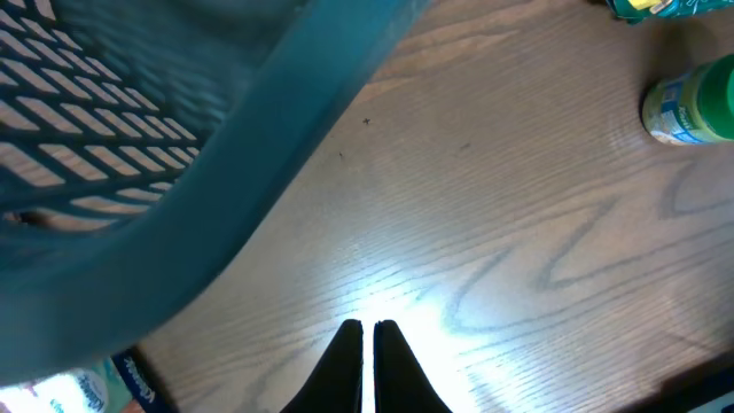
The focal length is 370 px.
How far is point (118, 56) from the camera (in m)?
0.300
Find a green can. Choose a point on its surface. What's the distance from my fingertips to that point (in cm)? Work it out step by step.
Where the fingertips would meet: at (365, 338), depth ~ 9.5 cm
Green can: at (689, 101), depth ~ 30.0 cm
Forward = object depth - fingertip depth = 30.0 - 9.5 = 20.5 cm
Right of the fingertips ~ 26.2 cm
Down from the fingertips ~ -11.9 cm
Straight-line distance = sqrt(forward**2 + right**2 + down**2) = sqrt(20.5**2 + 26.2**2 + (-11.9)**2) = 35.3 cm
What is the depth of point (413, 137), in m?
0.344
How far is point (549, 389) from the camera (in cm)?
36.7
